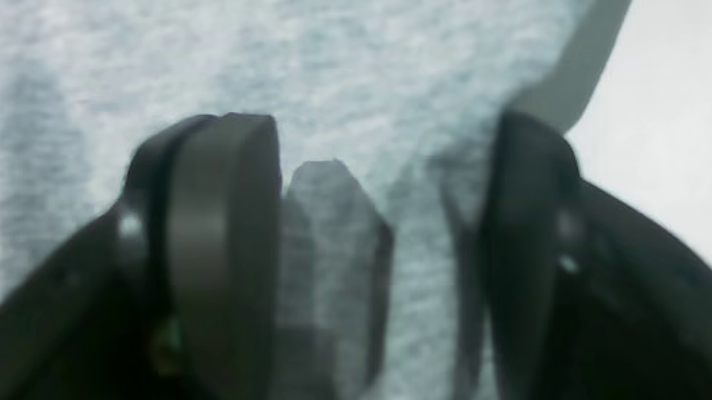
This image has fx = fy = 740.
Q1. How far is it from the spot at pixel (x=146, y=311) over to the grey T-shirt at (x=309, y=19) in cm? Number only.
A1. 5.9

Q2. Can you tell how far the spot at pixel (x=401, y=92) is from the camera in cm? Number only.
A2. 11.4

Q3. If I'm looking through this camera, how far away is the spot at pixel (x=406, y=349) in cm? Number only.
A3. 10.6

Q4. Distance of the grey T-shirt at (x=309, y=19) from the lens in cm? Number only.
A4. 12.3

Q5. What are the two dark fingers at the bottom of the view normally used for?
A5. They are normally used for gripping and picking things up.

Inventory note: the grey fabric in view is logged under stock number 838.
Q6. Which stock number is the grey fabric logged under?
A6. Stock number 838

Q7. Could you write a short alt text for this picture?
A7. Two dark, blurry gripper fingers reach over a pale grey fabric lying on a white surface.

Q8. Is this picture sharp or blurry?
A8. Blurry, especially the dark fingers

